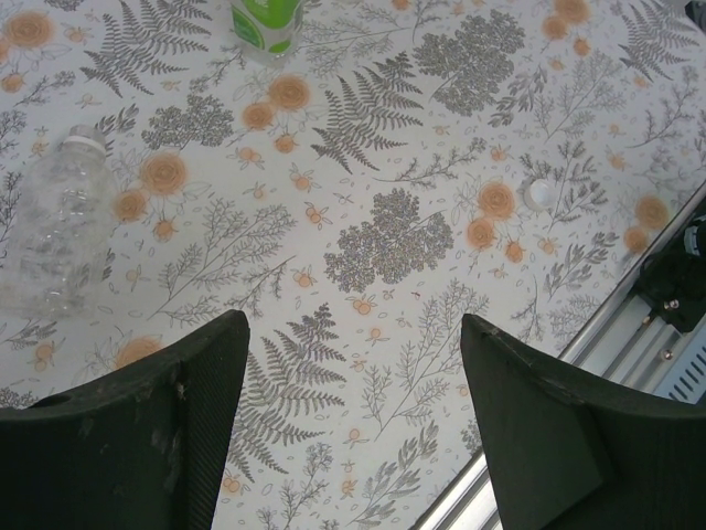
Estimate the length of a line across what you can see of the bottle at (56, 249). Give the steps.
Actual size ≈ 17.6 cm
Opposite edges: (41, 317), (86, 125)
Apparent size = sqrt((86 - 41)^2 + (317 - 125)^2) = 197 px
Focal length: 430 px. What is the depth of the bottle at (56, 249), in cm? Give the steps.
Distance = focal length * actual size / apparent size = 430 * 17.6 / 197 = 38.4 cm
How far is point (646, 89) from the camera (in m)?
0.51
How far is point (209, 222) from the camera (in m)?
0.39
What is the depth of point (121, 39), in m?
0.42
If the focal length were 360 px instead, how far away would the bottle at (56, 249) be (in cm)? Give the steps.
Distance = focal length * actual size / apparent size = 360 * 17.6 / 197 = 32.2 cm
